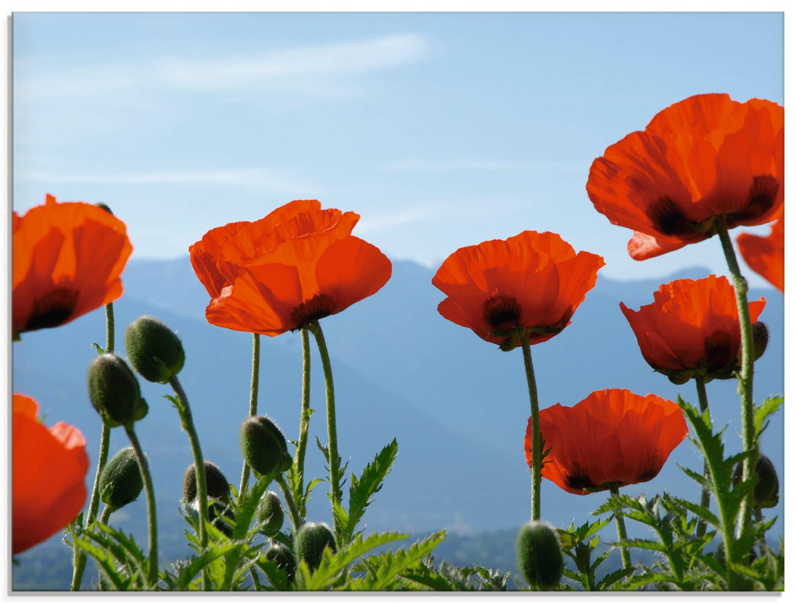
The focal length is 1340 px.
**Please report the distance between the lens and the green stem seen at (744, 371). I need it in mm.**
733 mm.

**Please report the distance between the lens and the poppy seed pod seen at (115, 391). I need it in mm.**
716 mm.

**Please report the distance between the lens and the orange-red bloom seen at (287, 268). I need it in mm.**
839 mm.

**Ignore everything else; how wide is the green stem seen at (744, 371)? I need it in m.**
0.005 m.

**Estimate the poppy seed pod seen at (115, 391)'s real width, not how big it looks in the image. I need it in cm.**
2.7 cm.

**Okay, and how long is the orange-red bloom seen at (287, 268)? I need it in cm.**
11.8 cm.

